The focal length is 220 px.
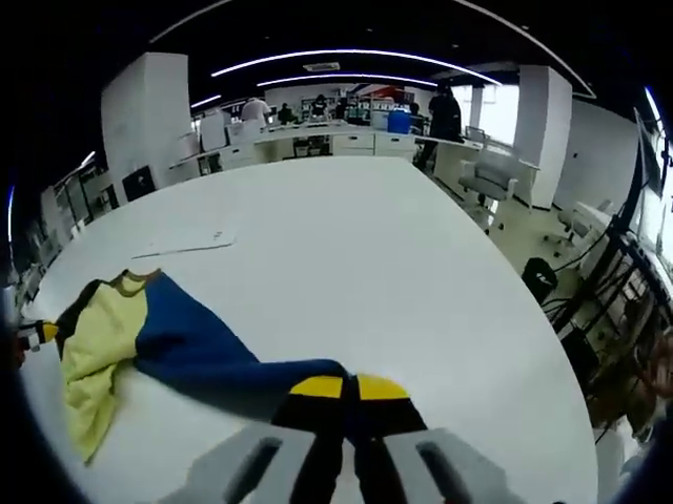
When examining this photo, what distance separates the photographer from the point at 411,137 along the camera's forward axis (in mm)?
1744

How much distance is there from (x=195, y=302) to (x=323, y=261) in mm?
179

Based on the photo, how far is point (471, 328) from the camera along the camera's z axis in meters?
0.204

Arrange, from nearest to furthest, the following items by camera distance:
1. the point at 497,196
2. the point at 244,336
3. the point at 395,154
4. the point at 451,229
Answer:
the point at 244,336 → the point at 451,229 → the point at 497,196 → the point at 395,154

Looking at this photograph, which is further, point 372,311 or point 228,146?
point 228,146

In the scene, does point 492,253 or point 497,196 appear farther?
point 497,196

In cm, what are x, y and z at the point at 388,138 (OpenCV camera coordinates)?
(39.3, -123.1, 175.0)

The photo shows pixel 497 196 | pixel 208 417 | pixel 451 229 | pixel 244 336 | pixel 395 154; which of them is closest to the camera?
pixel 208 417

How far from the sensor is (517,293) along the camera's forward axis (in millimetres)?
235

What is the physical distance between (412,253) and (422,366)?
0.560 ft

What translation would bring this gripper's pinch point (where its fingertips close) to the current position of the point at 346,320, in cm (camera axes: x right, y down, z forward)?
(-1.1, -0.5, 9.3)

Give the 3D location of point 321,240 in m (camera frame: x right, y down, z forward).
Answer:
(-0.037, -0.046, 0.331)

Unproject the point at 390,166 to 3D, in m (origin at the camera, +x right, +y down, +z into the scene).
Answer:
(0.149, -0.351, 0.670)

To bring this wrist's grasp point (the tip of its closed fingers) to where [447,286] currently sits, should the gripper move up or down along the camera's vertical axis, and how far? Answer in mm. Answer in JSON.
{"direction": "up", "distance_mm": 37}

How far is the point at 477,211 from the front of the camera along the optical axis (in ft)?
6.824

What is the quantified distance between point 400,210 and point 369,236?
117 millimetres

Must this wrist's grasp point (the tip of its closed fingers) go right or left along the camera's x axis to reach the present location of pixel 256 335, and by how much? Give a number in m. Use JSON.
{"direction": "left", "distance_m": 0.103}

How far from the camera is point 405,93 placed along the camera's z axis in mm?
3620

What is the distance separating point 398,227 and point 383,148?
1.817 m

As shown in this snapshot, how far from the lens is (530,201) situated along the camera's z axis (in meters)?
2.250

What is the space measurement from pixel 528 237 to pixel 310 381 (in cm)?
262.7

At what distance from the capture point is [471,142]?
1.968m

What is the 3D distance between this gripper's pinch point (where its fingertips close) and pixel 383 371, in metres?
0.062

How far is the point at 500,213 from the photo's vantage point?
2167 mm

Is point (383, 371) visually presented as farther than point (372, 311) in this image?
No

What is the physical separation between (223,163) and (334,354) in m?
2.263

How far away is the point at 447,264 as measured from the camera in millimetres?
285
